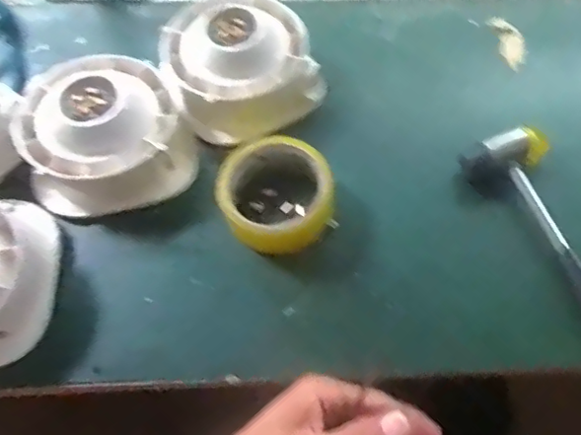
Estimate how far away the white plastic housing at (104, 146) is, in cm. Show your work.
Edge pixels: (10, 135), (194, 135)
Real size ≈ 16.8 cm
Size in pixels = 194 − 10 = 184 px
Focal length ≈ 570 px
Distance from the camera = focal length × real size ÷ size in pixels = 570 × 16.8 ÷ 184 = 52.0 cm
